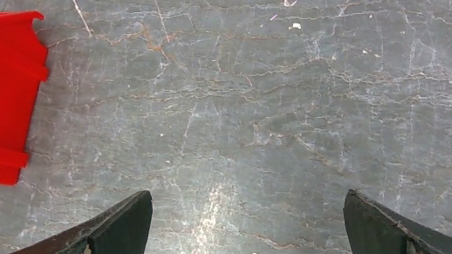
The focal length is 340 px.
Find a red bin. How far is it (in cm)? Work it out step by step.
Position in the image: (10, 54)
Edges: (10, 13), (10, 184)
Span in pixels = 184 - 13 = 171 px
Real span ~ 15.8 cm
Depth = focal length * real span / span in pixels = 340 * 15.8 / 171 = 31.4 cm
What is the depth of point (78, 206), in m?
0.32
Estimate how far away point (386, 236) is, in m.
0.10
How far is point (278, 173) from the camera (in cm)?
28.2
